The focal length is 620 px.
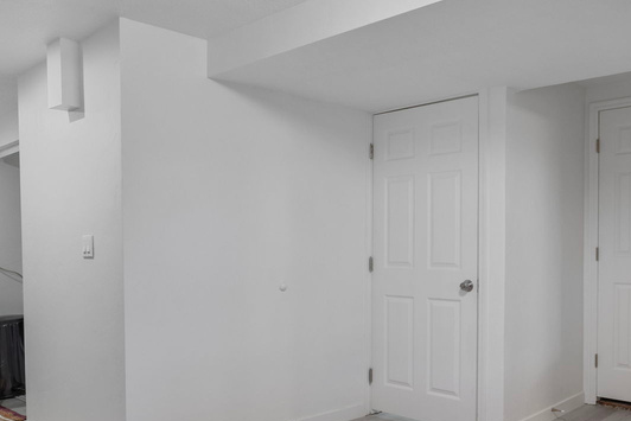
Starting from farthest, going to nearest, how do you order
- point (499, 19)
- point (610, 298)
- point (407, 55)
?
point (610, 298), point (407, 55), point (499, 19)

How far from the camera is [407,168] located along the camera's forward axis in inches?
161

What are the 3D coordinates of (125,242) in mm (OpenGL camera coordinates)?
(-909, -160, -3031)

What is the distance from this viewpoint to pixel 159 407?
310 cm

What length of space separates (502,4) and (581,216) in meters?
2.45

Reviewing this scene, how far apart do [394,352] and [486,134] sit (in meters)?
1.53

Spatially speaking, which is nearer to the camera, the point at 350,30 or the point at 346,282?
the point at 350,30

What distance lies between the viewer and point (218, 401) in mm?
3344

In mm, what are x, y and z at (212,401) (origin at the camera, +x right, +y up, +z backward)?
(-551, -1032, -3318)

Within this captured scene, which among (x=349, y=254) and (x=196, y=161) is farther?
(x=349, y=254)

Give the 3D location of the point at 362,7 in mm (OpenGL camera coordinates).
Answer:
(197, 831, -2656)

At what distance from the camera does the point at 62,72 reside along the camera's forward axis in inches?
132

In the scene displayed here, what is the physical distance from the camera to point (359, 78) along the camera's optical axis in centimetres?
343

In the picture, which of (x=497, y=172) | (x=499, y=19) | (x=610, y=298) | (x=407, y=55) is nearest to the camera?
(x=499, y=19)

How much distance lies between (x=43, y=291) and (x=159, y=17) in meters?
1.76

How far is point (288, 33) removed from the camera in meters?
2.97

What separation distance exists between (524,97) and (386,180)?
1015 millimetres

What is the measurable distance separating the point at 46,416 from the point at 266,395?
1.31 meters

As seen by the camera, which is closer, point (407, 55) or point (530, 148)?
point (407, 55)

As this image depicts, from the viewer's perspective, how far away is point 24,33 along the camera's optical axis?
3323 mm

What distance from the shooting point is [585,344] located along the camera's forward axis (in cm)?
432

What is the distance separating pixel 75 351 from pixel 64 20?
5.56 ft

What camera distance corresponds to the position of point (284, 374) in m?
3.68
